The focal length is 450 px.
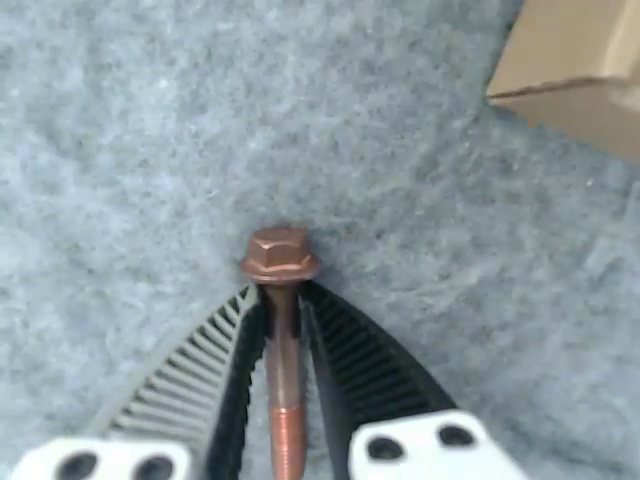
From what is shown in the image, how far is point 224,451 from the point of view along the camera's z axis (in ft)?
0.261

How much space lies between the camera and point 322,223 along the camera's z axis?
119mm

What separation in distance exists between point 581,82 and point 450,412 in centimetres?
6.2

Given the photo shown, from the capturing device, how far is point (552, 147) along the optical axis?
119 mm

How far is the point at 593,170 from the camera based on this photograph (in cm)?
12.0

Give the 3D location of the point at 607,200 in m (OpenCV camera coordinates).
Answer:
(0.078, -0.011, 0.122)

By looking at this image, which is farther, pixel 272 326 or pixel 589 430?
pixel 589 430

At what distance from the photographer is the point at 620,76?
7.5 cm

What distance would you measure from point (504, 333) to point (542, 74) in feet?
0.231

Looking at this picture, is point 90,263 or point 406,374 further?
point 90,263

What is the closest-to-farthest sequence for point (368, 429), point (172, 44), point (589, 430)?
1. point (368, 429)
2. point (172, 44)
3. point (589, 430)

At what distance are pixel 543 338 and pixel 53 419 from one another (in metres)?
0.139

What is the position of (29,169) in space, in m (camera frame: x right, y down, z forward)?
(-0.072, -0.018, 0.113)

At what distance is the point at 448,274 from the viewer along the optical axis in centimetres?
12.3

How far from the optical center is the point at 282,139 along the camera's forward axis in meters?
0.114

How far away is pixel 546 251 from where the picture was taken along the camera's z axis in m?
0.123
